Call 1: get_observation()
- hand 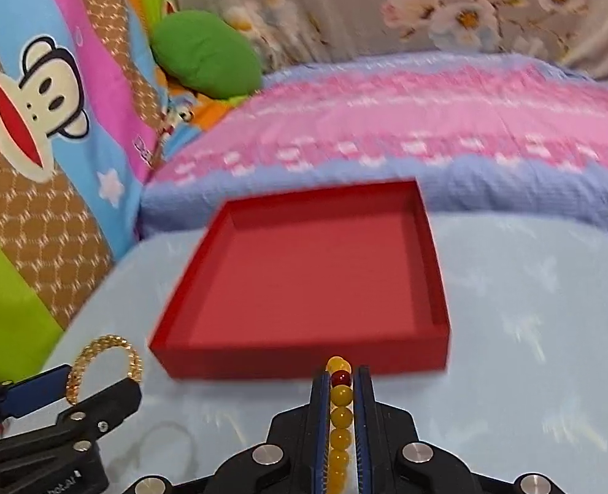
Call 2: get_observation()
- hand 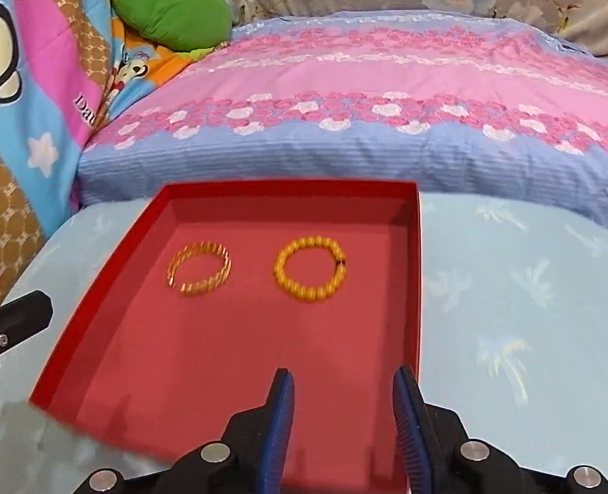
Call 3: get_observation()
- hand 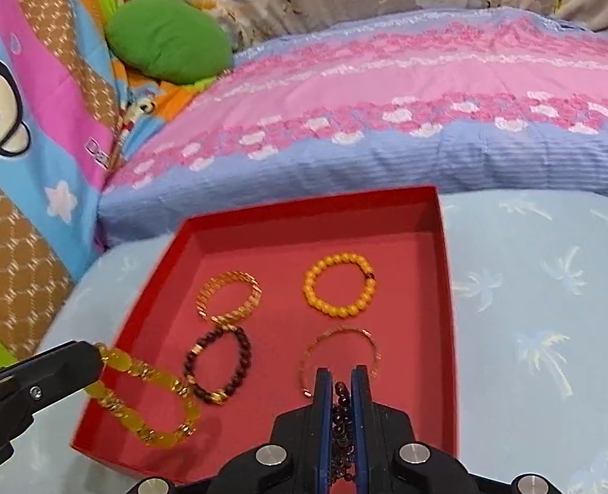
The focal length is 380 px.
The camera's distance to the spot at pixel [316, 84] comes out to 63.0 centimetres.
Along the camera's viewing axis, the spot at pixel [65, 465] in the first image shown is 9.5 centimetres out.
